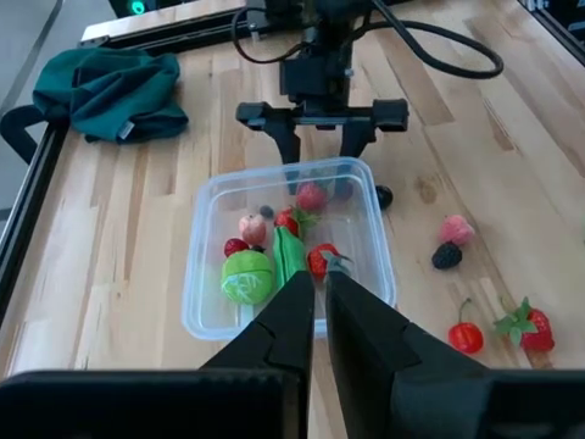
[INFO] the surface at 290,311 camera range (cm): 7.9
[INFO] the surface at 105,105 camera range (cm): 57.8
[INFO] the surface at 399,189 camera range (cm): 44.7
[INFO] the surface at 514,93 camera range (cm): 51.2
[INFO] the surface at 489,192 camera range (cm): 42.5
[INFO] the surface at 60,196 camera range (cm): 53.5
